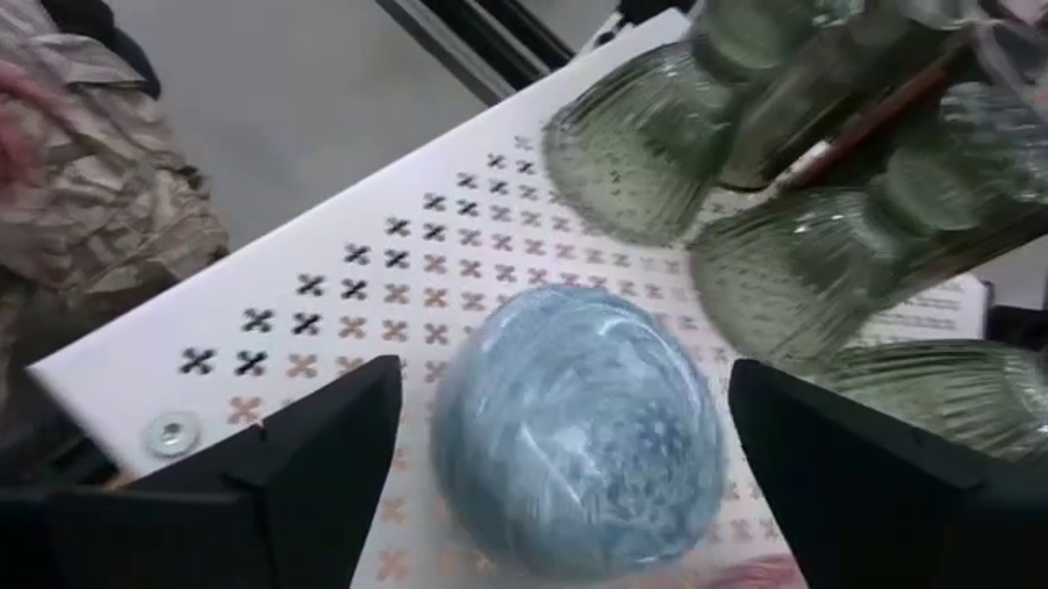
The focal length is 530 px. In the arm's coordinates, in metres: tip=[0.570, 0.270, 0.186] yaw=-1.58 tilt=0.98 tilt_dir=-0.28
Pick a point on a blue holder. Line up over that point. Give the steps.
Blue holder: pixel (573, 432)
Going straight down, the gripper lands at: (573, 383)
Offset right in the picture ≈ -0.007 m
Offset up in the picture ≈ -0.015 m
Picture right, in the arm's axes = (cos(yaw), sin(yaw)) = (cos(-1.58), sin(-1.58)) = (-0.009, -1.000)
Picture up, in the arm's axes = (-sin(yaw), cos(yaw)) = (1.000, -0.009)
Move = offset right * picture right + offset up * picture up = -0.007 * (-0.009, -1.000) + (-0.015) * (1.000, -0.009) = (-0.015, 0.007) m
New position = tip + move = (0.570, 0.270) + (-0.015, 0.007) = (0.555, 0.277) m
Distance to move = sqrt((-0.015)^2 + 0.007^2) = 0.017 m
Lined up before the move (within 0.02 m)? 0.017 < 0.02, so yes
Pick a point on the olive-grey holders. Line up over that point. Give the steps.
Olive-grey holders: pixel (770, 215)
Going straight down, the gripper lands at: (573, 383)
Offset right in the picture ≈ 0.084 m
Offset up in the picture ≈ 0.078 m
Picture right, in the arm's axes = (cos(yaw), sin(yaw)) = (cos(-1.58), sin(-1.58)) = (-0.009, -1.000)
Picture up, in the arm's axes = (-sin(yaw), cos(yaw)) = (1.000, -0.009)
Move = offset right * picture right + offset up * picture up = 0.084 * (-0.009, -1.000) + 0.078 * (1.000, -0.009) = (0.077, -0.085) m
New position = tip + move = (0.570, 0.270) + (0.077, -0.085) = (0.647, 0.185) m
Distance to move = sqrt(0.077^2 + (-0.085)^2) = 0.115 m
Lined up before the move (within 0.02 m)? 0.115 >= 0.02, so no
